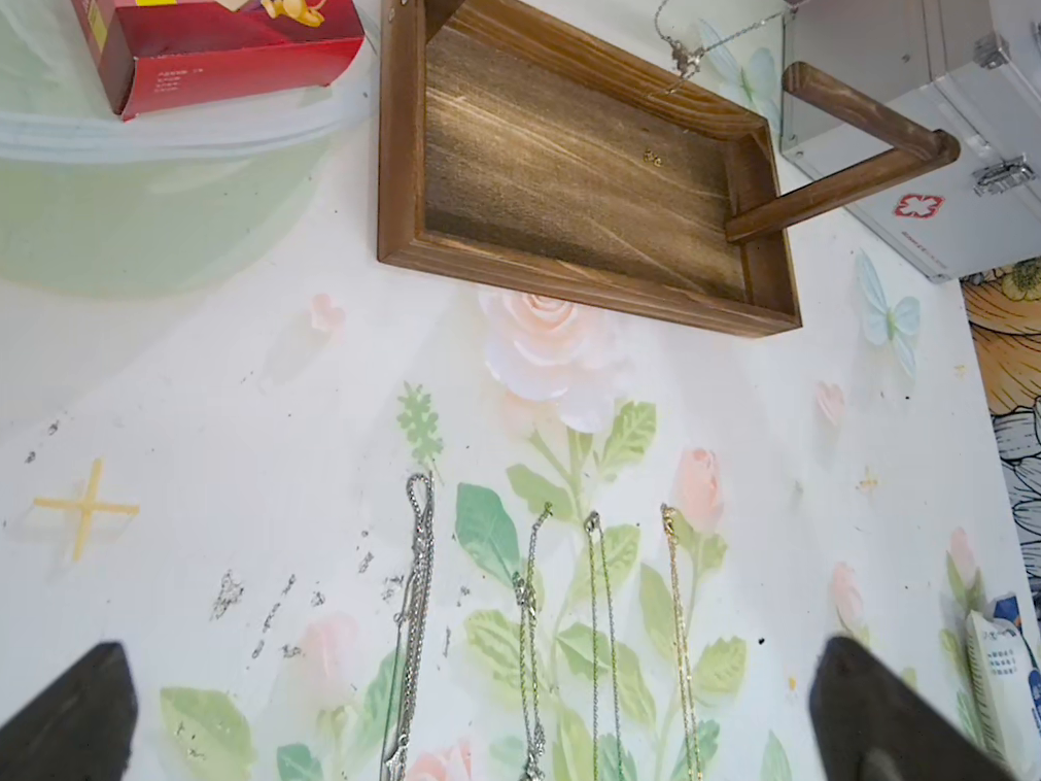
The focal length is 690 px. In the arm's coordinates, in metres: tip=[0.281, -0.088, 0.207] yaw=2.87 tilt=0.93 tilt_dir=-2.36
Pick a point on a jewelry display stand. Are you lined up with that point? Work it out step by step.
Jewelry display stand: pixel (582, 179)
Spot straight below the gripper: (179, 580)
Error right in the image: about 0.213 m
Error up in the image: about 0.211 m
Image right, in the arm's axes = (cos(yaw), sin(yaw)) = (cos(2.87), sin(2.87)) = (-0.963, 0.268)
Image up, in the arm's axes = (-sin(yaw), cos(yaw)) = (-0.268, -0.963)
Move = error right * image right + error up * image up = 0.213 * (-0.963, 0.268) + 0.211 * (-0.268, -0.963) = (-0.262, -0.146) m
Goal = tip + move = (0.281, -0.088) + (-0.262, -0.146) = (0.019, -0.234) m
Length of the move = sqrt((-0.262)^2 + (-0.146)^2) = 0.300 m
Lined up (within 0.02 m)? 0.300 >= 0.02, so no
